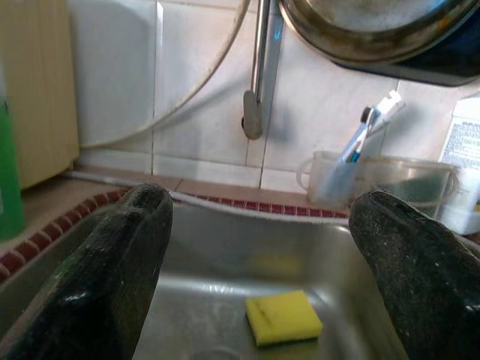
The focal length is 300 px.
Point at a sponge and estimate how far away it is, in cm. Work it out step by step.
Position in the image: (280, 318)
Edge pixels: (249, 323), (315, 312)
Size in the image = sqrt((315 - 249)**2 + (323 - 312)**2) = 67 px
Actual size ~ 9.8 cm
Depth = focal length * actual size / size in the image = 300 * 9.8 / 67 = 43.9 cm
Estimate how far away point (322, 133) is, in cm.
50.6
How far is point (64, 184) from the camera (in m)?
0.449
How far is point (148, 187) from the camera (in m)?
0.094
